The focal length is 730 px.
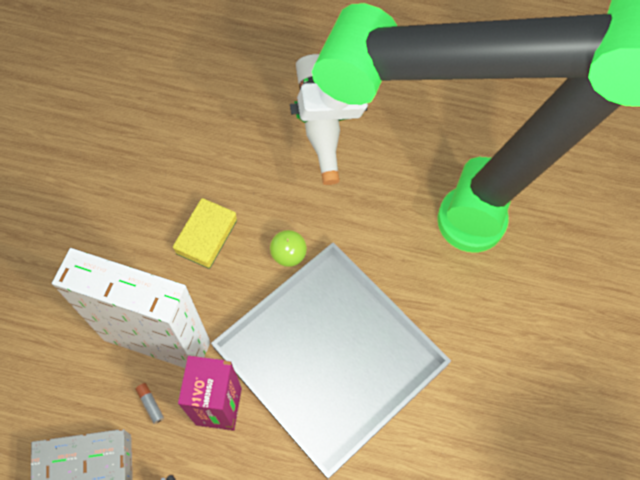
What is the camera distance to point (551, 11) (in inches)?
63.90

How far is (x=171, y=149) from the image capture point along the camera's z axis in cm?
146.5

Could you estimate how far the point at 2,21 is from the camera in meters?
1.593

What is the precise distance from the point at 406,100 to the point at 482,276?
413 mm

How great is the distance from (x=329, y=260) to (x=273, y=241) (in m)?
0.115

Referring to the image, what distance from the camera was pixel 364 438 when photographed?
1.199 meters

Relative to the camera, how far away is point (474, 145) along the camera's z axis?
1478 mm

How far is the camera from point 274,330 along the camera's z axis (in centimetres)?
131.0

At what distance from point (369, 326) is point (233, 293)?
25.7 cm

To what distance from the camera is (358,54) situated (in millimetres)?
1015

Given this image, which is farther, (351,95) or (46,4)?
(46,4)

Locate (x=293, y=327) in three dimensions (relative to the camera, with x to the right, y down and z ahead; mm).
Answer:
(-48, 158, 1312)

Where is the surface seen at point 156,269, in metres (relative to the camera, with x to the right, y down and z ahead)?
(-0.306, 0.055, 1.359)

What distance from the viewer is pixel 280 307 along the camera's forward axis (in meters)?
1.328

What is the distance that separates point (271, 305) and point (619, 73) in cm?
72.1

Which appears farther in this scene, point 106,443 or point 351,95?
point 106,443

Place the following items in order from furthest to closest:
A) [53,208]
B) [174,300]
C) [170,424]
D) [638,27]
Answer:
1. [53,208]
2. [170,424]
3. [174,300]
4. [638,27]
